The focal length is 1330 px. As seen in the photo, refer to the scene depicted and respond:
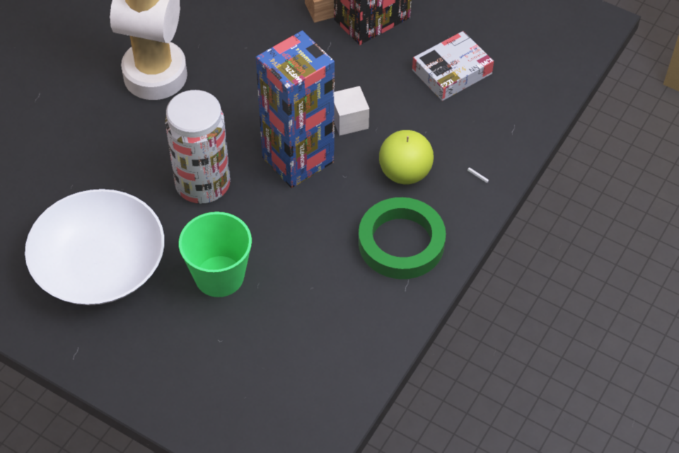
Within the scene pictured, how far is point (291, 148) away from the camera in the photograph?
1683 millimetres

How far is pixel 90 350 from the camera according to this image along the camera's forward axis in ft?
5.278

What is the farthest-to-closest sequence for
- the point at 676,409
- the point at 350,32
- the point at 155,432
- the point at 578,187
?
the point at 578,187
the point at 676,409
the point at 350,32
the point at 155,432

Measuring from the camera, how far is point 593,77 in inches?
73.40

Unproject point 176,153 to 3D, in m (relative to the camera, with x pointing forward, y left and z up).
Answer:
(1.657, 0.203, 0.090)

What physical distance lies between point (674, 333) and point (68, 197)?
1369 mm

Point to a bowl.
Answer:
(95, 246)

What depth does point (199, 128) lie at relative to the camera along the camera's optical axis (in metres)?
1.613

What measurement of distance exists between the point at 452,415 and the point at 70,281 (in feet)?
3.390

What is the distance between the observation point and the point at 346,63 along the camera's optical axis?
73.88 inches

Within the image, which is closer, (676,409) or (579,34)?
(579,34)

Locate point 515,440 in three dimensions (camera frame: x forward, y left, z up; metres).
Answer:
(2.460, -0.325, -0.396)

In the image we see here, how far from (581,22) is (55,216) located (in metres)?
0.801

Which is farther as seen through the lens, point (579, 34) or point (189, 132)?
point (579, 34)

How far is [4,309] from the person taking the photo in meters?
1.641

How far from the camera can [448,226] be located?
171.7cm

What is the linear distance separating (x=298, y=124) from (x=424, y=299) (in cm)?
26.8

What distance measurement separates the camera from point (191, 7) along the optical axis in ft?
6.354
